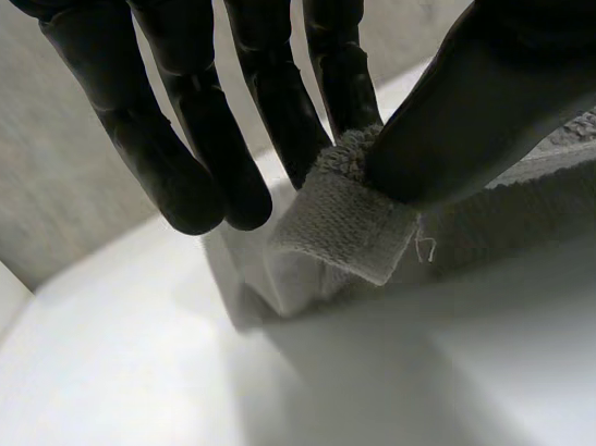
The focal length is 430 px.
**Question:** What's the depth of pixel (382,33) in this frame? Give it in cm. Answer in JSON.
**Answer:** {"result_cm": 71.9}

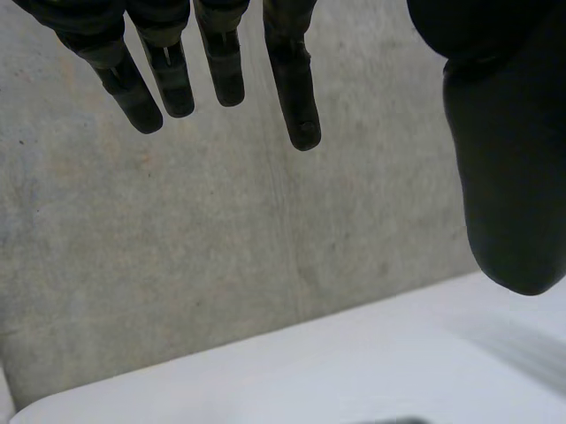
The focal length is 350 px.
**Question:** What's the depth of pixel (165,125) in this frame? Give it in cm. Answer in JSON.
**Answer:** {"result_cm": 65.7}

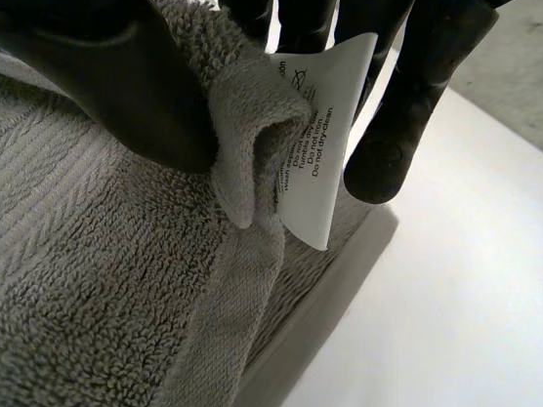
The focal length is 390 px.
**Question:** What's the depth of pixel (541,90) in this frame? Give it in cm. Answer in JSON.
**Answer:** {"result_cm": 48.9}

